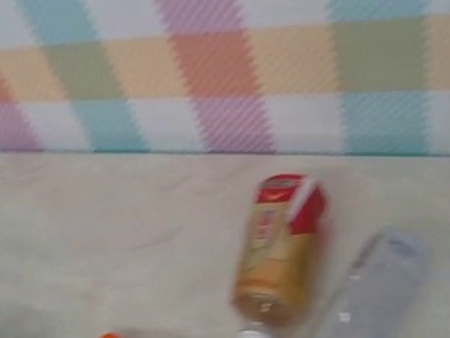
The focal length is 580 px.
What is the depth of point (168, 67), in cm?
66.9
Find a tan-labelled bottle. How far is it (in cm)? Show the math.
Position in the image: (282, 241)
Endpoints: (241, 259), (315, 275)
Size in pixels = √((315 - 241)² + (275 - 259)²) = 76 px
True size ≈ 7.0 cm
Distance from the camera = focal length × true size / size in pixels = 580 × 7.0 / 76 = 53.4 cm
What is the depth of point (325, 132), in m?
0.669
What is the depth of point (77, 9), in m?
0.649
